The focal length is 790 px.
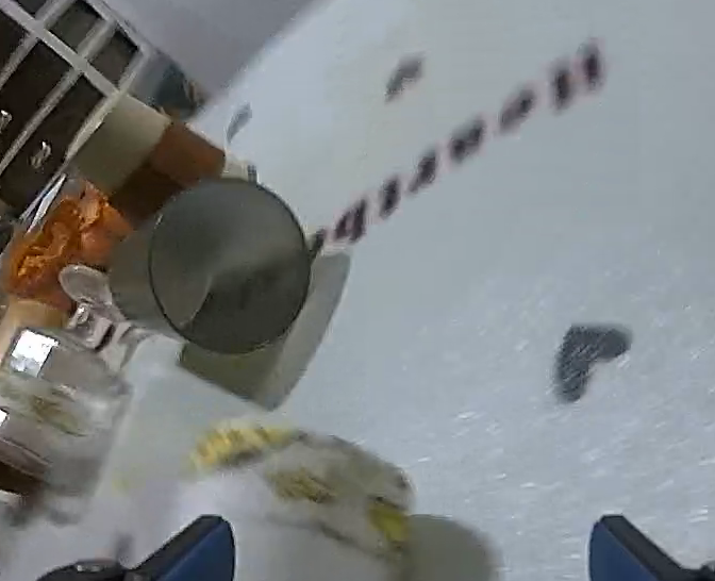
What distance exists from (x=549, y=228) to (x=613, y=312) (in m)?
0.049

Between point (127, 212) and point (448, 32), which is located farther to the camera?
point (127, 212)

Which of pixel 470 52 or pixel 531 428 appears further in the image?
pixel 470 52

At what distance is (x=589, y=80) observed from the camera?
10.69 inches

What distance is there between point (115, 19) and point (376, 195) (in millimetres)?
1158

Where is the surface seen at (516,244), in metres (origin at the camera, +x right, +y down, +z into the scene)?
(0.050, -0.015, 0.249)

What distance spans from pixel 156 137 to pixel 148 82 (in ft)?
2.984

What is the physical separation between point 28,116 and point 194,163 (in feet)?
2.946

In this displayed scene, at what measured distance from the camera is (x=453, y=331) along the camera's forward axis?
24.6cm

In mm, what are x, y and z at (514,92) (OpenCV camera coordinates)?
(62, -80, 307)

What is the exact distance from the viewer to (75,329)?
0.527 metres

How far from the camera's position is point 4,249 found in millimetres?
1387

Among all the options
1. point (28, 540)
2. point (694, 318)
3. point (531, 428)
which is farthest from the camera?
point (28, 540)

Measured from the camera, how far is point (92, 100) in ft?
3.929

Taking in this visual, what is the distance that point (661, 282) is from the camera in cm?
19.3

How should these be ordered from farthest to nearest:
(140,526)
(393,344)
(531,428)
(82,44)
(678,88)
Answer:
(82,44), (140,526), (393,344), (678,88), (531,428)

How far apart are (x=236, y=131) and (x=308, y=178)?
0.197 meters

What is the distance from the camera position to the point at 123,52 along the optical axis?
1296 millimetres

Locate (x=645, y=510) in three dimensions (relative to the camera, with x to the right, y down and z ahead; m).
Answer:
(0.062, 0.047, 0.158)

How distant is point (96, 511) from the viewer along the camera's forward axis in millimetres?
384

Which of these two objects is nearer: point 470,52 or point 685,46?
point 685,46

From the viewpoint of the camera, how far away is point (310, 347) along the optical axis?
310mm

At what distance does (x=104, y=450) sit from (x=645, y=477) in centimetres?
33.3
